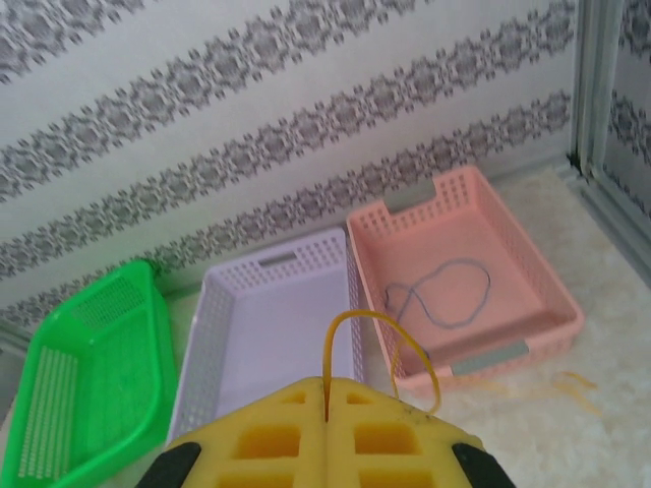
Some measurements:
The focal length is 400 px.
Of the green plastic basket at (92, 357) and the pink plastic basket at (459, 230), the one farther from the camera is the green plastic basket.
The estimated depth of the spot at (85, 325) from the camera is eighty centimetres.
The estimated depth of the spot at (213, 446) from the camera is six centimetres.
